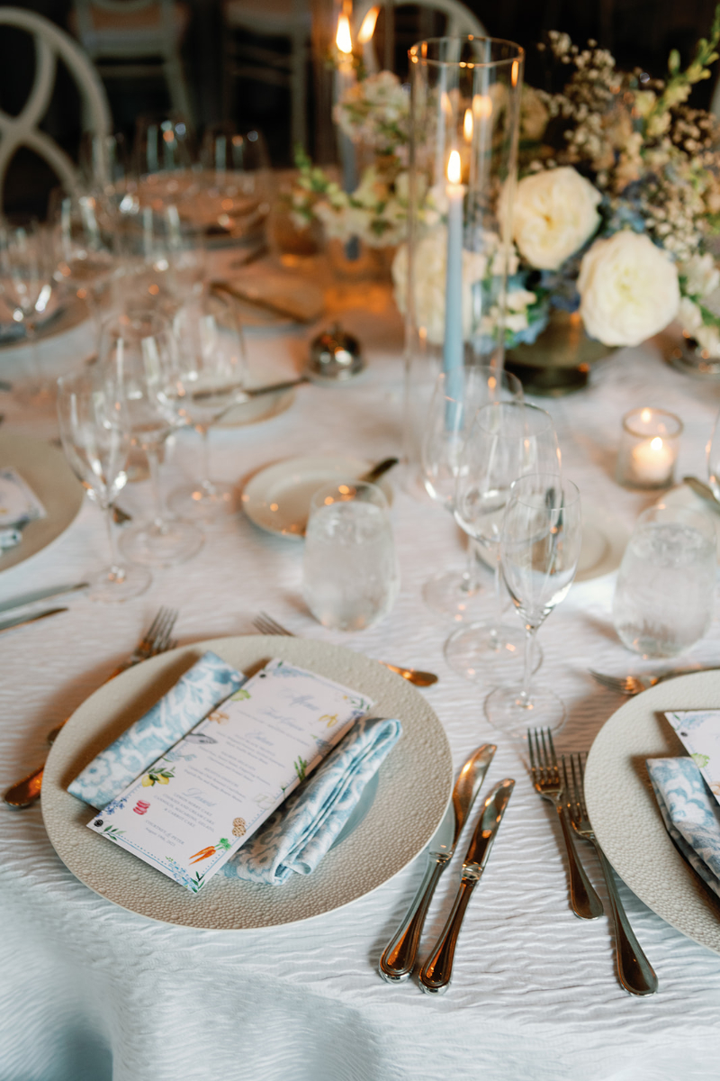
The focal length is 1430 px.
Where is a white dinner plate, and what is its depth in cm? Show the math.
Pixel: (223, 895)
Endpoints: (42, 811), (450, 778)
Span in the image = √((450 - 42)² + (811 - 778)²) = 409 px
Physical span ≈ 28.8 cm
Distance = focal length · physical span / span in the image = 1430 · 28.8 / 409 = 100.7 cm
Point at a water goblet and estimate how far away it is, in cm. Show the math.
Pixel: (481, 520)
Endpoints: (477, 677), (509, 401)
Span in the image = √((509 - 477)² + (677 - 401)²) = 278 px
Physical span ≈ 23.3 cm
Distance = focal length · physical span / span in the image = 1430 · 23.3 / 278 = 119.9 cm
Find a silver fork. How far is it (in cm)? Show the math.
Pixel: (625, 936)
Endpoints: (564, 757), (643, 993)
Span in the image = √((643 - 564)² + (993 - 757)²) = 249 px
Physical span ≈ 16.3 cm
Distance = focal length · physical span / span in the image = 1430 · 16.3 / 249 = 93.6 cm
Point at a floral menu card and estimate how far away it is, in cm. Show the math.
Pixel: (230, 773)
Endpoints: (129, 850), (338, 685)
Span in the image = √((338 - 129)² + (850 - 685)²) = 266 px
Physical span ≈ 19.2 cm
Distance = focal length · physical span / span in the image = 1430 · 19.2 / 266 = 103.2 cm
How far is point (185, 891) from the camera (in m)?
0.954
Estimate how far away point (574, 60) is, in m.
1.443
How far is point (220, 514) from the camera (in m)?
1.404
